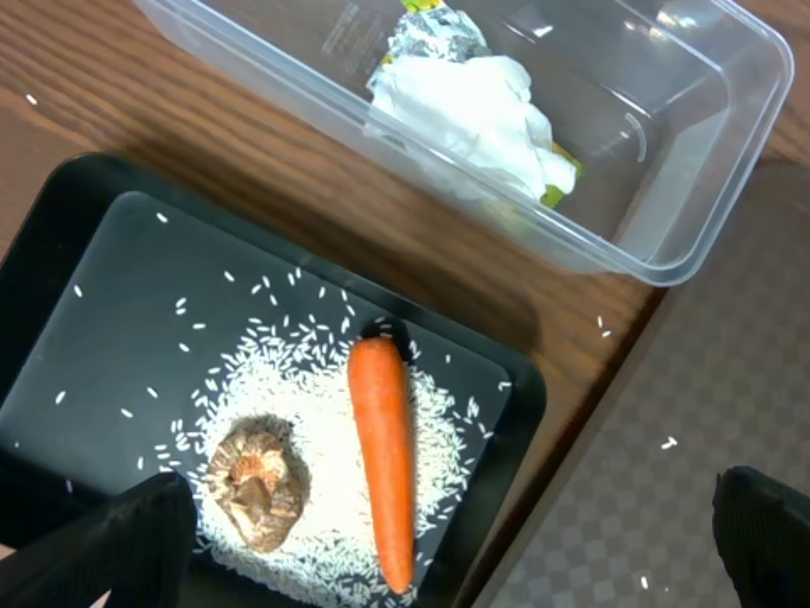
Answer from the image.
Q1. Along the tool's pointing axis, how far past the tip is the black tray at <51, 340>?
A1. Approximately 7 in.

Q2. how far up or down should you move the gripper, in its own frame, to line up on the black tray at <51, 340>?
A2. 3 in down.

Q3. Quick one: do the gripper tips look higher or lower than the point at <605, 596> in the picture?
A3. Higher.

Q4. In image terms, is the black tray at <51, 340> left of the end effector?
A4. Yes

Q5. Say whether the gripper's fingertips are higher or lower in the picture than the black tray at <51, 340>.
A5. Lower.

